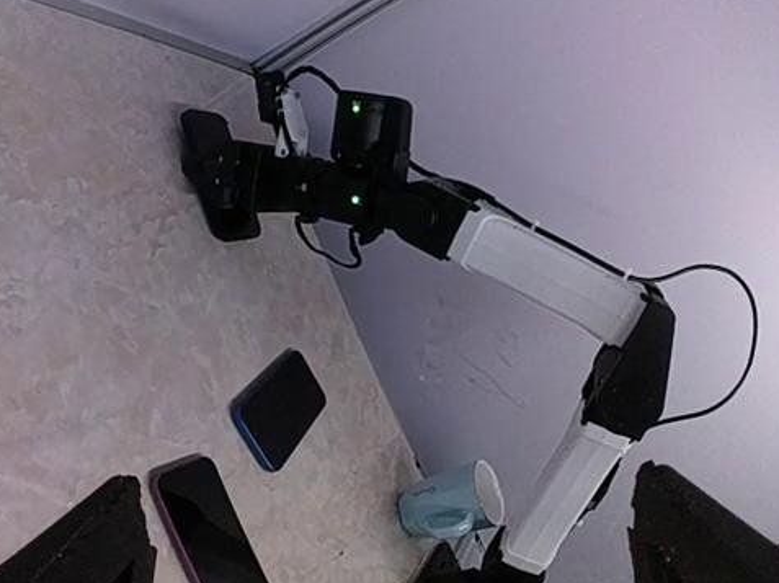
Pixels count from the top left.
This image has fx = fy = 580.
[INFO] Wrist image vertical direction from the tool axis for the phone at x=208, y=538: down
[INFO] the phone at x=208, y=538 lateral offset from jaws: 13cm to the left
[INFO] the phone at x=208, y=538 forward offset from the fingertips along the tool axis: 18cm
